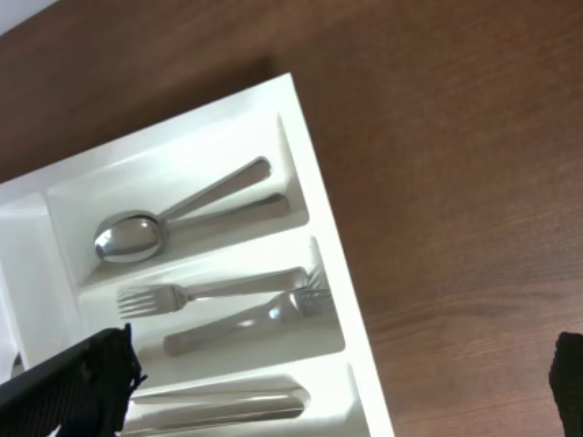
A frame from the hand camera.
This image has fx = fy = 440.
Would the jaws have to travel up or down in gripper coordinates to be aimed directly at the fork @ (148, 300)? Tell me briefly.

It's down.

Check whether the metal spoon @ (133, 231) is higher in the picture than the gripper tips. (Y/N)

Y.

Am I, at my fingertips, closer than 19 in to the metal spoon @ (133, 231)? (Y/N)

Y

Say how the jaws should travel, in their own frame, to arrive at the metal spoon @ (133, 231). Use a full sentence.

You'd move 7.8 in to the left, 5.4 in down and 11.4 in forward.

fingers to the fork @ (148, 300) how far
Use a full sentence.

The distance separating the fork @ (148, 300) from the fingertips is 15.2 in.

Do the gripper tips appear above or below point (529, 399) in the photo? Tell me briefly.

The gripper tips appear above point (529, 399) in the photo.

